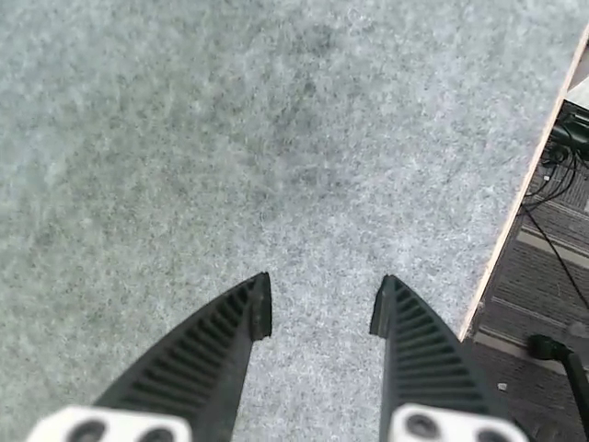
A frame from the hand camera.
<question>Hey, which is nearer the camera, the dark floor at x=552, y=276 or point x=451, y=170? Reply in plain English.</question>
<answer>point x=451, y=170</answer>
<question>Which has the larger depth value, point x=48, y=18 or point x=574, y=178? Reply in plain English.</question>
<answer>Point x=574, y=178, it's more distant.</answer>
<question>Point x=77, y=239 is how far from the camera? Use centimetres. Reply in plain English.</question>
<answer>Point x=77, y=239 sits about 16.2 centimetres away.</answer>
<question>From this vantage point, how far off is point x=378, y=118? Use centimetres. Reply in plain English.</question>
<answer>The camera is 16.7 centimetres from point x=378, y=118.</answer>
